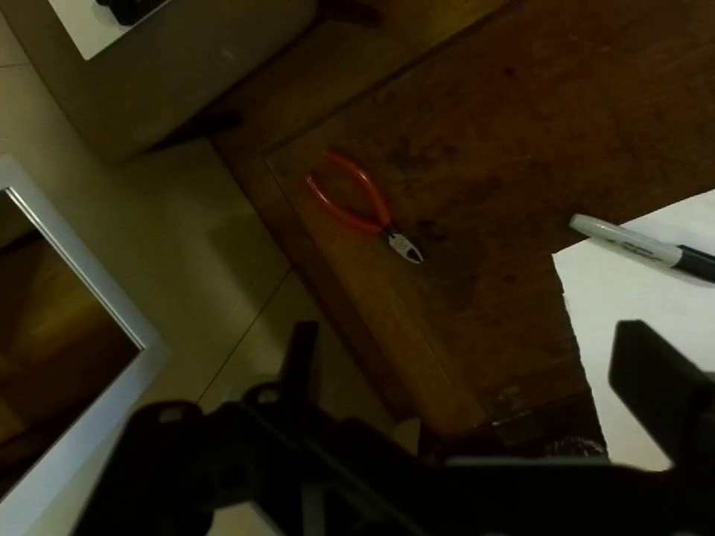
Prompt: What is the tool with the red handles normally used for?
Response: It is normally used for cutting wire.

Prompt: Figure out the depth difference between the point at (358, 21) and the closer point at (605, 283)
Response: about 21.5 inches

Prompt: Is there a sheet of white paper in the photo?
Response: Yes, there is.

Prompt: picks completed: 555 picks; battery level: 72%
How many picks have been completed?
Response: 555 picks have been completed.

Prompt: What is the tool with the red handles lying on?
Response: It is lying on a brown wooden surface.

Prompt: Depth to the point at (329, 175), please.
Response: about 18.7 inches

Prompt: distance camera the marker at pixel (653, 249)
Response: about 16.8 inches

